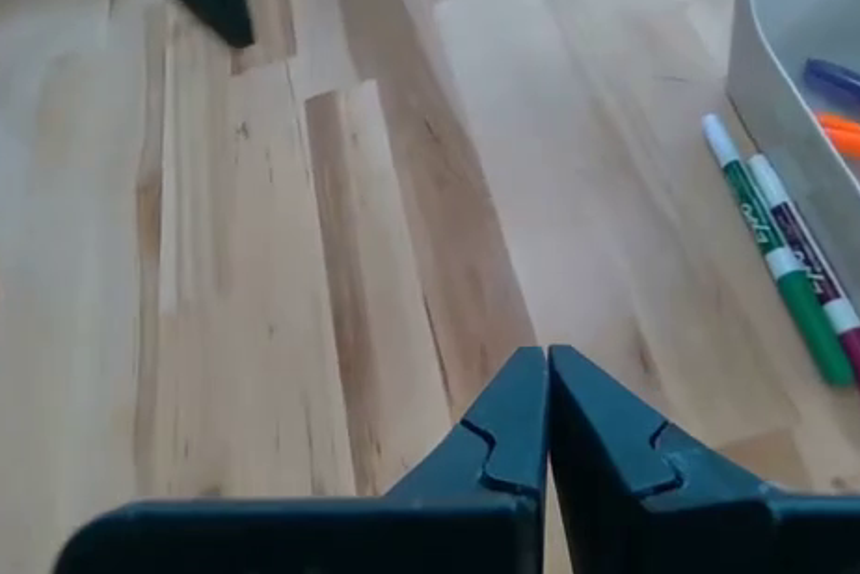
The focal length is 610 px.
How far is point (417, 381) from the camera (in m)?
0.26
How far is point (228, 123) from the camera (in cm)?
35.5
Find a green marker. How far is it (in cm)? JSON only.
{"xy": [790, 276], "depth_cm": 24.8}
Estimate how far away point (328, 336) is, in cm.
28.0
